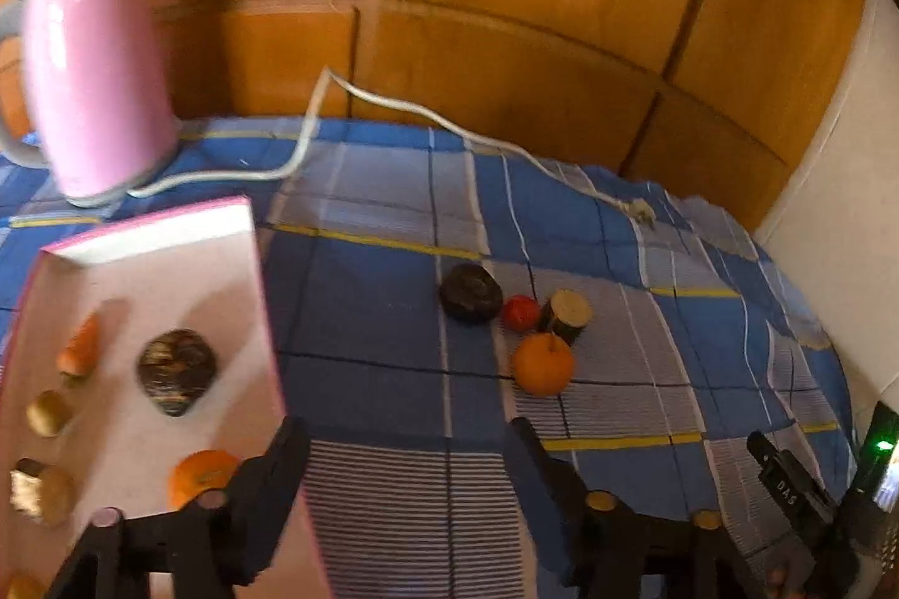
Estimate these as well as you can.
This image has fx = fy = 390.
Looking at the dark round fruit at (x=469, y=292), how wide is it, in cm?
4.1 cm

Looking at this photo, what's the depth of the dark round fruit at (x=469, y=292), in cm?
24.5 cm

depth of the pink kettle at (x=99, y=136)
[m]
0.227 m

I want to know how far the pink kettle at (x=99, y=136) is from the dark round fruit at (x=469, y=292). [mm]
339 mm

